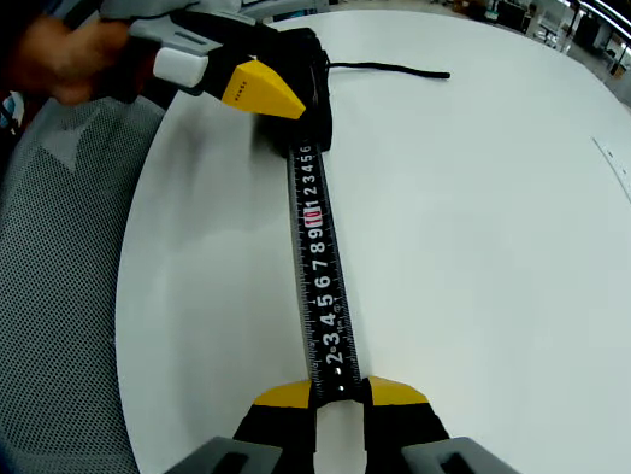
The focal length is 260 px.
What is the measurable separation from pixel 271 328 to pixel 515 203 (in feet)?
0.63

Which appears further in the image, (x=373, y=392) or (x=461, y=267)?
(x=461, y=267)

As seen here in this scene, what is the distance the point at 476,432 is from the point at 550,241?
14.5cm

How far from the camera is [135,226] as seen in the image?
7.55 inches

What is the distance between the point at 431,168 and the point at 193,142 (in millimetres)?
219

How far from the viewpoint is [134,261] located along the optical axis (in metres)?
0.18

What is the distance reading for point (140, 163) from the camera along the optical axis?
24.8 centimetres

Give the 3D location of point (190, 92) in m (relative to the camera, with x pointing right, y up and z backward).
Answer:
(-0.084, 0.096, -0.134)

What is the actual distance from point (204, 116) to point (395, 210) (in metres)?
0.23

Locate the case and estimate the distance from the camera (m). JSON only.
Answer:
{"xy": [304, 70], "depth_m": 0.135}

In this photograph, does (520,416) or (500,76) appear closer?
(520,416)

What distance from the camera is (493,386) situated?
0.10 meters

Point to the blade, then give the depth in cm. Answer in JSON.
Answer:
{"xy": [320, 288], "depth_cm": 12.7}

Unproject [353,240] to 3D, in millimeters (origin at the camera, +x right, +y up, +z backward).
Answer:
(23, -2, -152)

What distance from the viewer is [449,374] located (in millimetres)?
110

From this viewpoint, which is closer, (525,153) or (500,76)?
(525,153)

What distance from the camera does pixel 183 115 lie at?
0.26 metres

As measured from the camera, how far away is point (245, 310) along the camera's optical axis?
0.473 feet

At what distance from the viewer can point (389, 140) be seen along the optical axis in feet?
0.60
